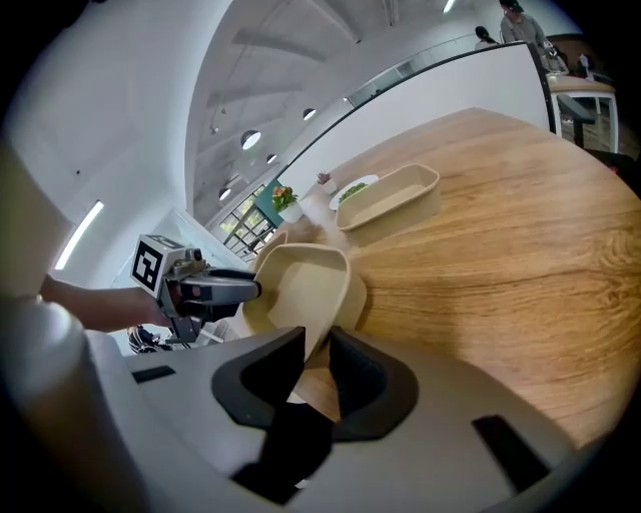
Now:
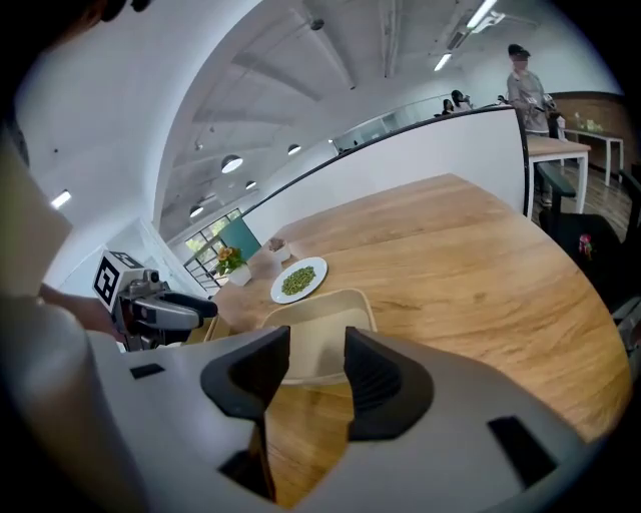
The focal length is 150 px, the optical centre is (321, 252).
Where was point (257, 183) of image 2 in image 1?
[277, 156]
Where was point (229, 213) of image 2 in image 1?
[255, 191]
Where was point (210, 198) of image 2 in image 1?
[235, 179]
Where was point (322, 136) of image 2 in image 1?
[335, 96]
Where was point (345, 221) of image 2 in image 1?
[381, 155]
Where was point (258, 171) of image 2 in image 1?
[276, 145]
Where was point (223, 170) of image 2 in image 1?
[244, 147]
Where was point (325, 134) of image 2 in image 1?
[338, 94]
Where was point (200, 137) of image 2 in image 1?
[214, 121]
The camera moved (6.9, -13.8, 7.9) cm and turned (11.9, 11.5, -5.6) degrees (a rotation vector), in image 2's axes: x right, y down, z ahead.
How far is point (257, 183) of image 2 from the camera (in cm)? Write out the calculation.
In image 1: (277, 156)
Lens distortion: too large to triangulate
Depth by eye: about 639.4 cm
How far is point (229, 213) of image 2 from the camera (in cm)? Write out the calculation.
In image 1: (255, 191)
Lens distortion: too large to triangulate
Depth by eye: about 607.5 cm
